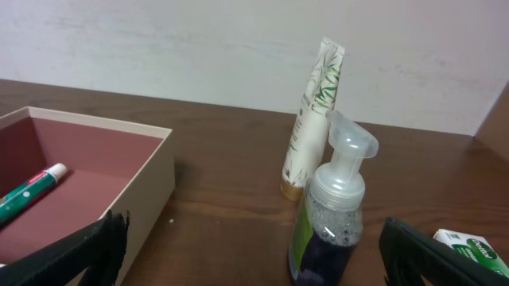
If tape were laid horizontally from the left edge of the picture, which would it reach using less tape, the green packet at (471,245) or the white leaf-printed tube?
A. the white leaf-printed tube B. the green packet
A
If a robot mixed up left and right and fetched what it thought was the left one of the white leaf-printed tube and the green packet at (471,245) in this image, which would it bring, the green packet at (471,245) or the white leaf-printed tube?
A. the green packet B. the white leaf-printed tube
A
